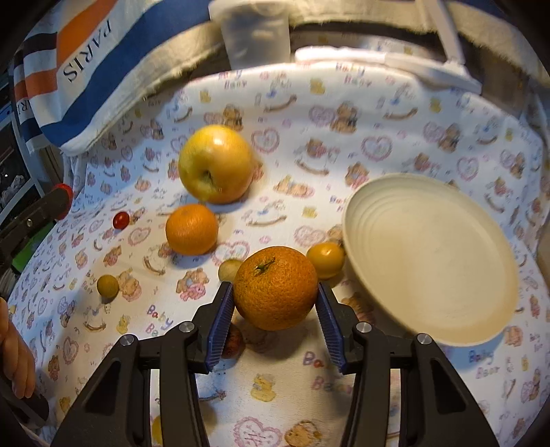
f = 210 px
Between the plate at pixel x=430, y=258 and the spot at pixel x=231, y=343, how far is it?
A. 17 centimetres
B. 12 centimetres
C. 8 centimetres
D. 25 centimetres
A.
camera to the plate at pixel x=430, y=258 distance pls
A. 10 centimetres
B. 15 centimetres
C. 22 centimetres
B.
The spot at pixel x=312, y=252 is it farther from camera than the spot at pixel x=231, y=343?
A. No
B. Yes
B.
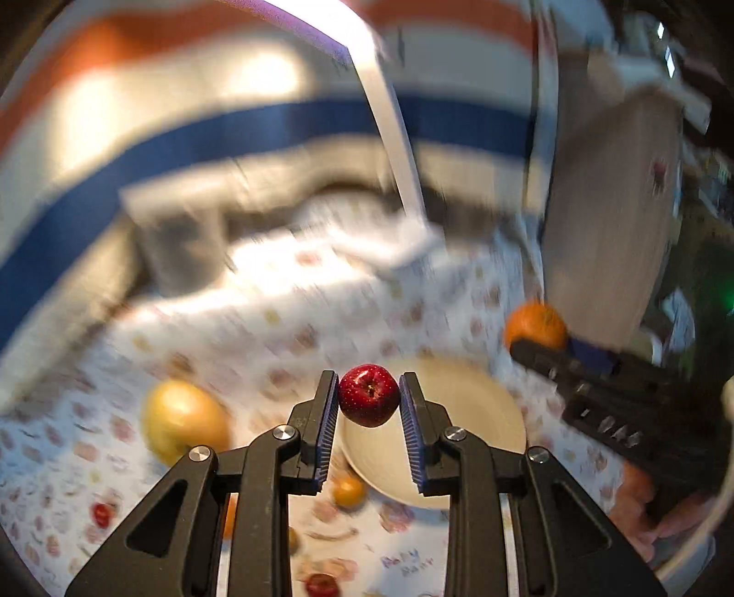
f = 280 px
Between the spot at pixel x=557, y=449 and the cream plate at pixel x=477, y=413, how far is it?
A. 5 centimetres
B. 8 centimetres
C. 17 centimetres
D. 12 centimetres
D.
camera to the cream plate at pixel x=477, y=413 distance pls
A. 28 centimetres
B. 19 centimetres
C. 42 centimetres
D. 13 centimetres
A.
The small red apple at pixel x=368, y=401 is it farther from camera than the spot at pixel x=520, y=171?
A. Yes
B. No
B.
